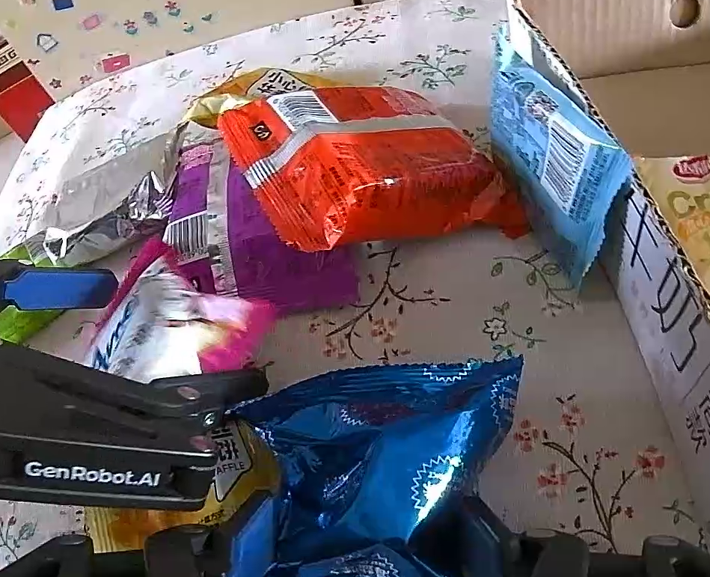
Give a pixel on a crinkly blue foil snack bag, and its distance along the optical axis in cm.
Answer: (376, 488), 12.4cm
